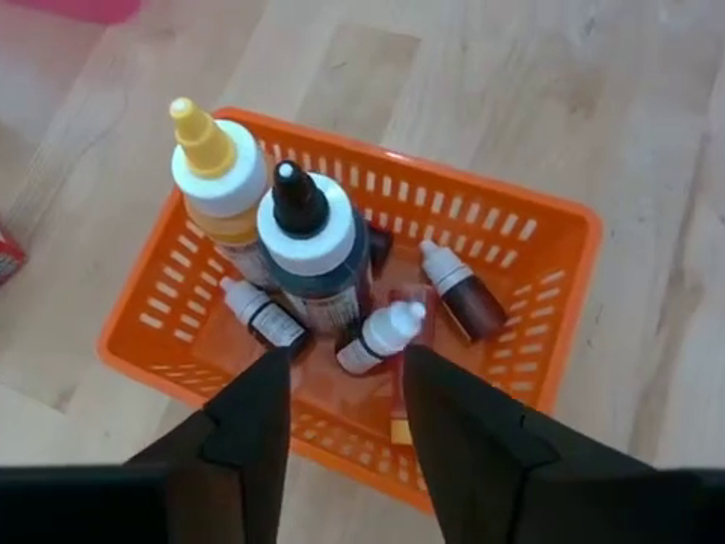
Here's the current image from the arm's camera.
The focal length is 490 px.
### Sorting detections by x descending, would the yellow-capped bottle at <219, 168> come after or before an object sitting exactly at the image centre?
After.

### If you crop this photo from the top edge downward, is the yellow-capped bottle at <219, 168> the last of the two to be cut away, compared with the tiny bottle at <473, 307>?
No.

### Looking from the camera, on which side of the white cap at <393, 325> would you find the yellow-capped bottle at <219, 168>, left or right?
Left.

